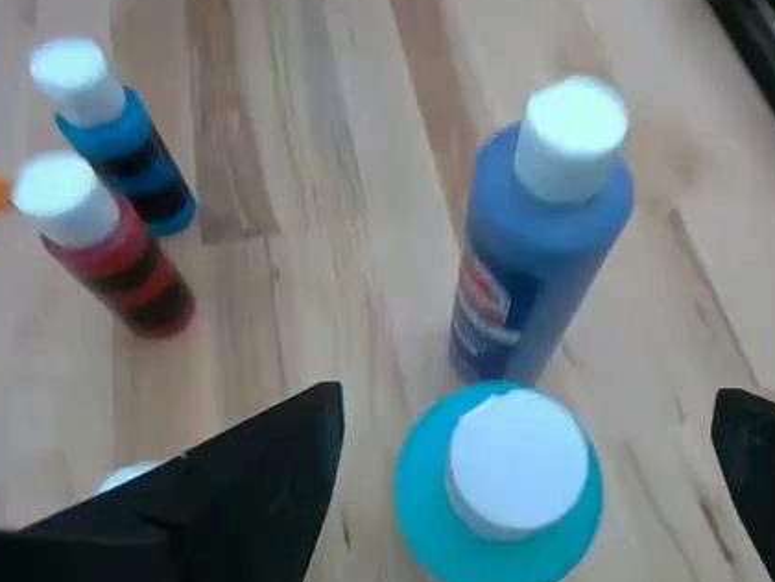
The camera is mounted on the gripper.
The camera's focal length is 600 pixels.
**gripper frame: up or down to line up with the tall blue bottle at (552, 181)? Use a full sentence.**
In the gripper's frame, the vertical direction toward the tall blue bottle at (552, 181) is up.

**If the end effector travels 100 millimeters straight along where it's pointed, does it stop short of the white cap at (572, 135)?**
No.

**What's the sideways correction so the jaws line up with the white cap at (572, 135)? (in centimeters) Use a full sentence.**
Laterally, the white cap at (572, 135) lies away from the gripper tips by 1.4 centimeters to the right.

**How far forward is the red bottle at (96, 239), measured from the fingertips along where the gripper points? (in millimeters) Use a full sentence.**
Depth-wise, along the approach, the red bottle at (96, 239) lies in front of the fingers by 117 millimeters.

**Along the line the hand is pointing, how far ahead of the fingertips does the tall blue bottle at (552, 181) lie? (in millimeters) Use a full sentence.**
The axial distance from the jaws to the tall blue bottle at (552, 181) is 68 millimeters.

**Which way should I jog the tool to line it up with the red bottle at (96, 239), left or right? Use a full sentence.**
To bring the tool in line with the red bottle at (96, 239), nudge it left.

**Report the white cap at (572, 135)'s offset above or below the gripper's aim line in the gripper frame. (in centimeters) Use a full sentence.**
The TCP, moving up or down in the gripper's frame to center on the white cap at (572, 135), needs to go 4.3 centimeters up.

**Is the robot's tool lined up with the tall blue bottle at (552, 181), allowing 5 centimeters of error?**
Yes.

